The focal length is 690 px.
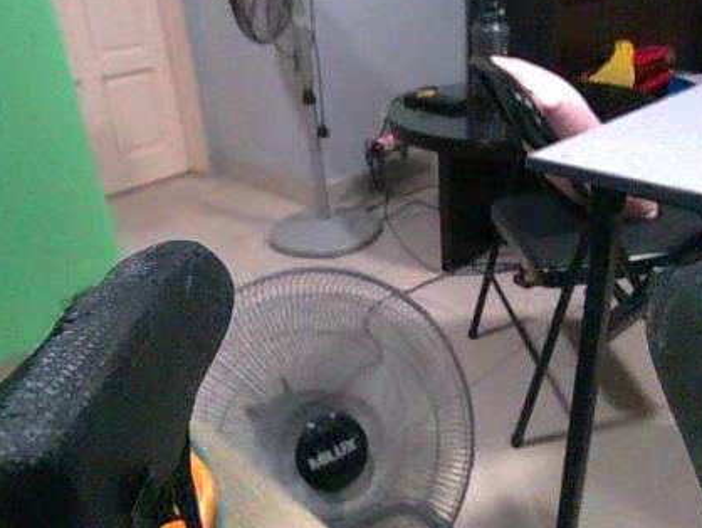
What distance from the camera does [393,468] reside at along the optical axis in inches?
35.48

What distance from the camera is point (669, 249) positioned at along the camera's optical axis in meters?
1.05

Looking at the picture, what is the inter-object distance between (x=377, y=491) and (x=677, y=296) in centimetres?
85.2

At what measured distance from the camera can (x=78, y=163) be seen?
1.398ft

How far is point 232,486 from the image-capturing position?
314 millimetres

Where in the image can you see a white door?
(123, 15)

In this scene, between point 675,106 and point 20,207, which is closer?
point 20,207

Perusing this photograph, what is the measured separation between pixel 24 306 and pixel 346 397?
0.51 meters

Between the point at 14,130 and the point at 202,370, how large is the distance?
1.183 ft

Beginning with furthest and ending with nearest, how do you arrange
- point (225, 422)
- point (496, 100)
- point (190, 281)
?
point (496, 100)
point (225, 422)
point (190, 281)

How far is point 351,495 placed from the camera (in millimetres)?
855

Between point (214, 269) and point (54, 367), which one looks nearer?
point (54, 367)

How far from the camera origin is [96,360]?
0.07 meters

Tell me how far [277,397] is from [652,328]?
0.80 m

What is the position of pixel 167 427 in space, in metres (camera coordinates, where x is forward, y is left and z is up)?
(0.081, 0.021, -0.019)

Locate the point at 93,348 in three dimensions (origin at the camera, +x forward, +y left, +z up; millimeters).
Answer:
(69, 25, -8)

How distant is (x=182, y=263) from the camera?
88 mm

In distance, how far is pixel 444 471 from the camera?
93.7 cm
